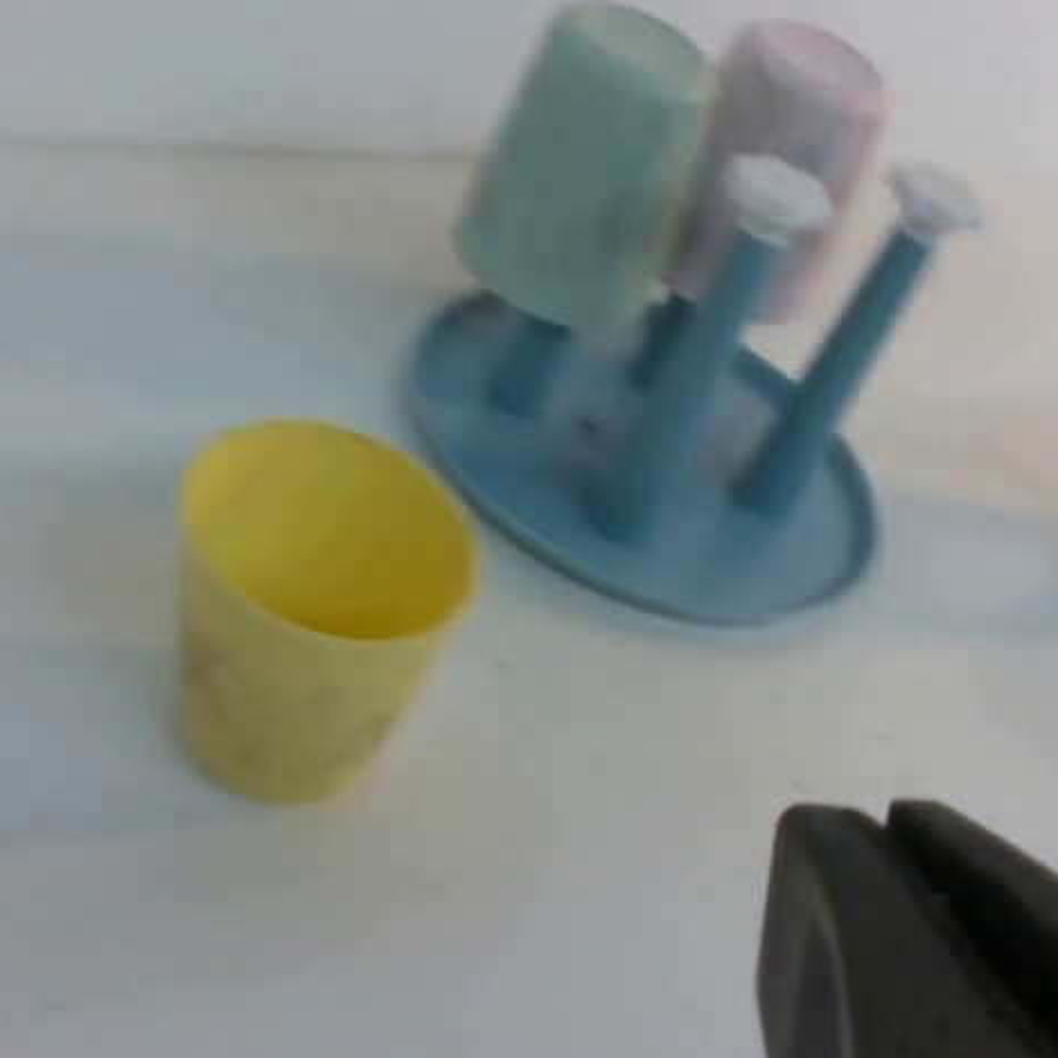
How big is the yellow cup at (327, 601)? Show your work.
Real size ≈ 10.3 cm
Opposite edges: (324, 796), (330, 426)
Apparent size = sqrt((330 - 324)^2 + (796 - 426)^2) = 370 px
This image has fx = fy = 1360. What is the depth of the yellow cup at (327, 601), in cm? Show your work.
Depth = focal length * real size / apparent size = 1360 * 10.3 / 370 = 37.9 cm
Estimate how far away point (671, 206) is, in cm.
48.2
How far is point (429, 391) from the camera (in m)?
0.530
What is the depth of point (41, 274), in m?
0.517
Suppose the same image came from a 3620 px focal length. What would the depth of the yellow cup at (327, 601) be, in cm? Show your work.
Depth = focal length * real size / apparent size = 3620 * 10.3 / 370 = 100.8 cm
